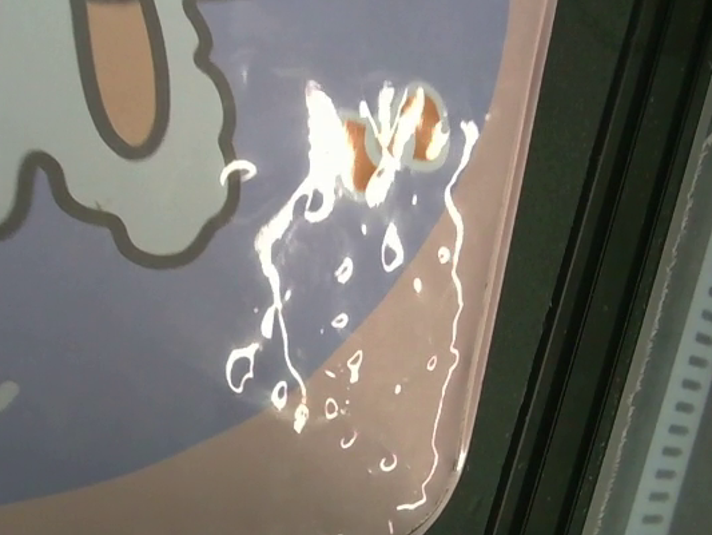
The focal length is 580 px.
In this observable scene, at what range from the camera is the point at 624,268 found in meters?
0.250

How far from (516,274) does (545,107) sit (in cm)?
5.9

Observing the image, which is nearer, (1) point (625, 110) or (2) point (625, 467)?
(1) point (625, 110)

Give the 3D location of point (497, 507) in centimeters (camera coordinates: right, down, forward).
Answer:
(5.3, 9.1, 22.7)

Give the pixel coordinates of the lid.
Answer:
(59,348)

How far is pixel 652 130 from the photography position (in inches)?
9.71

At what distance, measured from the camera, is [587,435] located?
0.830 feet

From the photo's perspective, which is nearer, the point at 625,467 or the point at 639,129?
the point at 639,129

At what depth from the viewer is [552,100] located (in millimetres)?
210

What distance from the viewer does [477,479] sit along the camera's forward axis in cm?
21.8

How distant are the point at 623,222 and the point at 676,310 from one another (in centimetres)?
5.8

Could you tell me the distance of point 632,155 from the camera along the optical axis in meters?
0.241

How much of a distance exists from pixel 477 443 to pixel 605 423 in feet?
0.248

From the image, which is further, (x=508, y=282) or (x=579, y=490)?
(x=579, y=490)

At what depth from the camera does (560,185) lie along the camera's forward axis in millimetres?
219

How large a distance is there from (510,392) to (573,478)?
0.062 m

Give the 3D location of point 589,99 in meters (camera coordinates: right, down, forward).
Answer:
(0.085, -0.061, 0.222)

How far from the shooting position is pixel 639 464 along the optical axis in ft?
0.900
